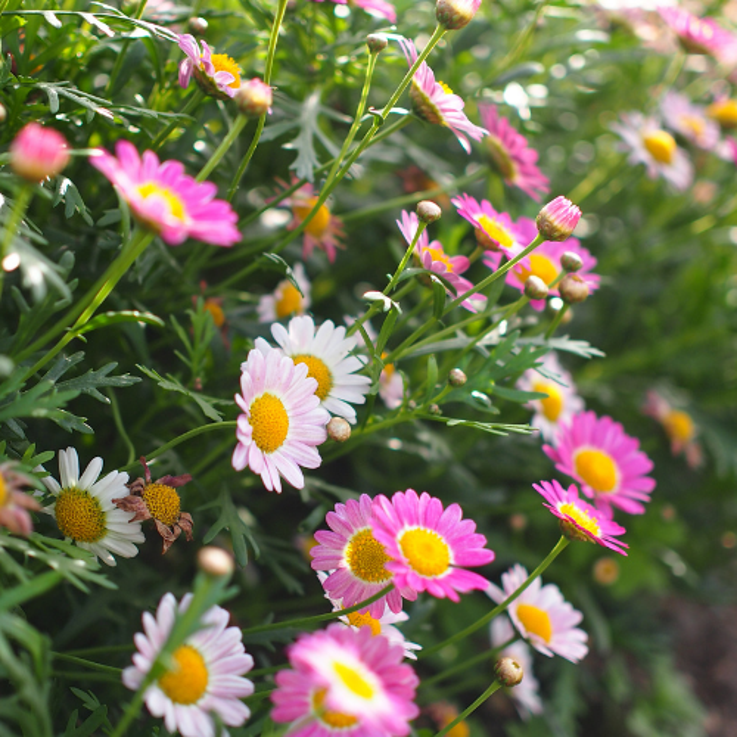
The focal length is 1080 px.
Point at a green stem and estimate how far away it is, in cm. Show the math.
Position in the image: (503, 603)
Opposite edges: (417, 658), (568, 543)
Size in pixels = √((568 − 417)² + (658 − 543)²) = 190 px
Physical size ≈ 5.0 cm
Distance = focal length × physical size ÷ size in pixels = 1080 × 5.0 ÷ 190 = 28.4 cm
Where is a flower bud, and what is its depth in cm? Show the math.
Position in the image: (39, 152)
Opposite edges: (11, 159), (65, 146)
Size in pixels = √((65 − 11)² + (159 − 146)²) = 56 px
Physical size ≈ 1.2 cm
Distance = focal length × physical size ÷ size in pixels = 1080 × 1.2 ÷ 56 = 23.1 cm
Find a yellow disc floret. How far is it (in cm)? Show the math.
Position in the image: (186, 677)
Opposite edges: (180, 702), (192, 647)
Size in pixels = √((192 − 180)² + (702 − 647)²) = 56 px
Physical size ≈ 1.3 cm
Distance = focal length × physical size ÷ size in pixels = 1080 × 1.3 ÷ 56 = 25.1 cm
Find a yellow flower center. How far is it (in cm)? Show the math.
Position in the image: (269, 422)
Opposite edges: (266, 392), (270, 451)
Size in pixels = √((270 − 266)² + (451 − 392)²) = 59 px
Physical size ≈ 1.5 cm
Distance = focal length × physical size ÷ size in pixels = 1080 × 1.5 ÷ 59 = 27.5 cm
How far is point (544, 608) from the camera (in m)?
0.334
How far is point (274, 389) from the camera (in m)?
0.281
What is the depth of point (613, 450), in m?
0.364
